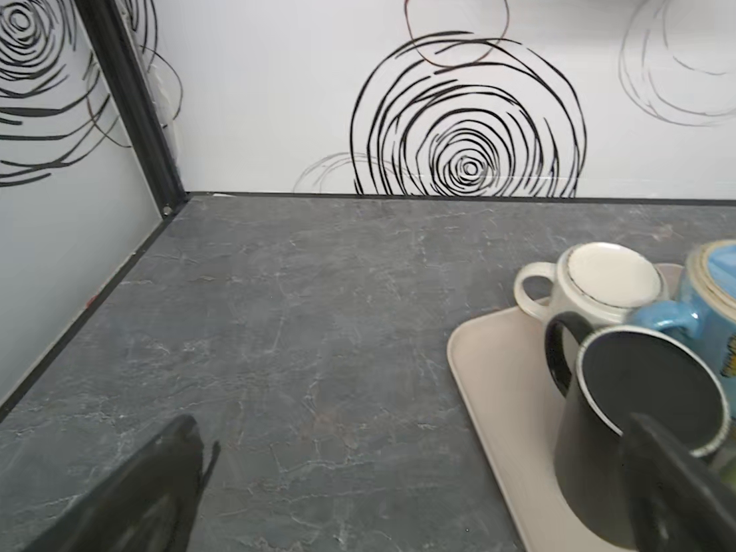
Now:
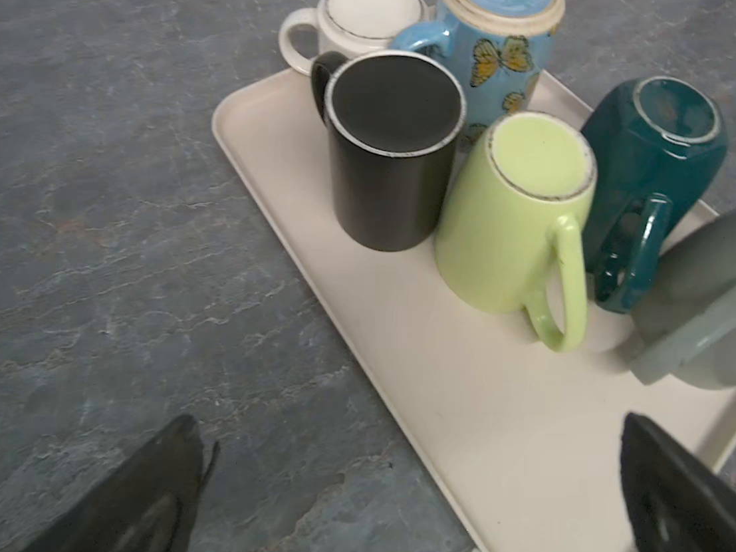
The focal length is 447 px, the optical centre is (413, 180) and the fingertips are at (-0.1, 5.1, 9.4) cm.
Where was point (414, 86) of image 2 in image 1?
[667, 373]
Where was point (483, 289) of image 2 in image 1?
out of view
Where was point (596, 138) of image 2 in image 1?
out of view
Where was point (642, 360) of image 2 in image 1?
out of view
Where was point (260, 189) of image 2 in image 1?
[483, 427]
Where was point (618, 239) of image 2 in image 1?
out of view
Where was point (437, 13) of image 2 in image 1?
[681, 292]
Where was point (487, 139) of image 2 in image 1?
out of view
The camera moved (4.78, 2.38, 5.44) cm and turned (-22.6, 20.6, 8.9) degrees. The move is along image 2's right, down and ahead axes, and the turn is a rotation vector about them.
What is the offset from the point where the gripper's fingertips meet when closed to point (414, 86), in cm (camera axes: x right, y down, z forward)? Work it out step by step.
In image 1: (667, 373)
Lens distortion: small
Corrected for the turn = (667, 373) rotated by (22.6, -20.6, -8.9) degrees = (483, 152)
Disparity in x = 483 - 414 = 69 px
Pixels from centre = 483 - 413 = 70 px
Depth = (focal length * move right - pixels from centre * move ahead) / disparity = (447 * 4.78 - 70 * 5.44) / 69 = (2136.66 - 380.8) / 69 = 1755.86 / 69 = 25.4 cm
Right of the camera ~ 0.1 cm
Down from the camera ~ -5.0 cm
Offset = (right, down, depth) - fingertips = (0.1, -5.0, 25.4) - (-0.1, 5.1, 9.4) = (0.2, -10.1, 16.0) cm
Is that point where the fingertips would close? no
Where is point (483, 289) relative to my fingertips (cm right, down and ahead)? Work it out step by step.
In image 1: out of view, so can't triangulate
Estimated depth ~ 27.2 cm
Right of the camera ~ 4.3 cm
Down from the camera ~ 6.2 cm
Offset = (right, down, depth) - fingertips = (4.3, 6.2, 27.2) - (-0.1, 5.1, 9.4) = (4.4, 1.1, 17.8) cm
Is that point where the fingertips would close? no
